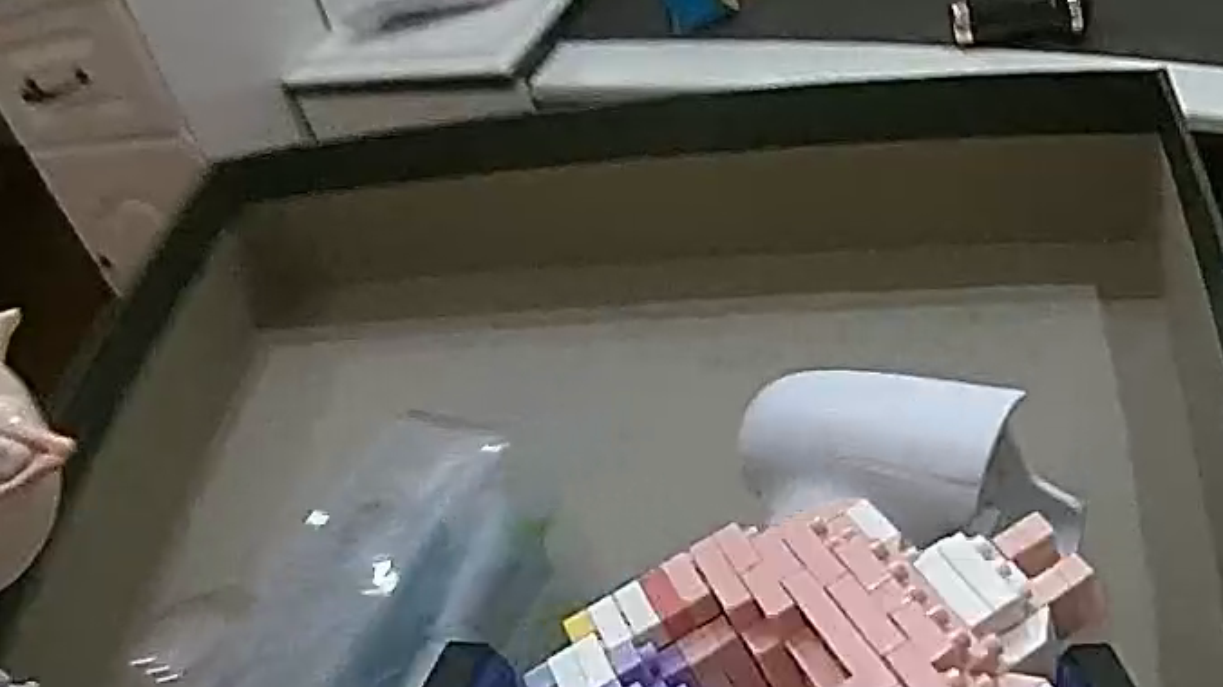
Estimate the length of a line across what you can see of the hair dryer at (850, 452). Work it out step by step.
Actual size: about 5.3 cm
Edge pixels: (739, 439), (1039, 475)
Size in the image = sqrt((1039 - 739)^2 + (475 - 439)^2) = 302 px
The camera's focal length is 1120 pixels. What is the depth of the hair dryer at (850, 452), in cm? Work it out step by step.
Distance from the camera = focal length * actual size / size in the image = 1120 * 5.3 / 302 = 19.7 cm
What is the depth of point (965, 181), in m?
0.288
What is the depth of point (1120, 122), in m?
0.271
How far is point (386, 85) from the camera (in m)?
1.060
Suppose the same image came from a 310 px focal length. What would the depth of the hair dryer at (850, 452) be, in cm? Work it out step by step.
Distance from the camera = focal length * actual size / size in the image = 310 * 5.3 / 302 = 5.4 cm
